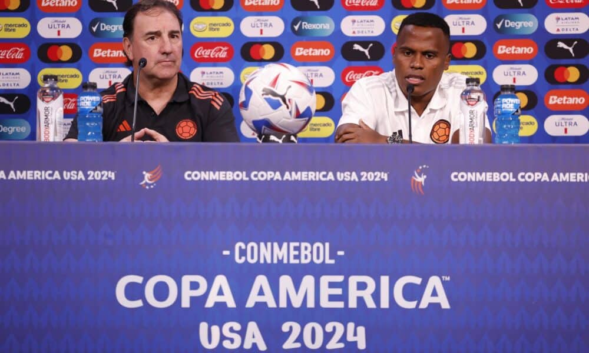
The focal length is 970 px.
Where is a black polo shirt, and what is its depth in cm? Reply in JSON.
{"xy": [172, 120], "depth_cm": 356.0}
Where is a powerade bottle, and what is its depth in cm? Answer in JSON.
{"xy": [507, 116], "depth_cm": 277.0}
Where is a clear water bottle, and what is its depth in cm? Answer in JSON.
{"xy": [473, 113], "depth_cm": 270.7}
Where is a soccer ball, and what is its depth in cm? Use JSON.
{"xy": [277, 100], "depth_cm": 267.6}
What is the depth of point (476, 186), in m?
2.35
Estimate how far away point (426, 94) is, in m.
3.72
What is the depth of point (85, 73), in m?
4.95
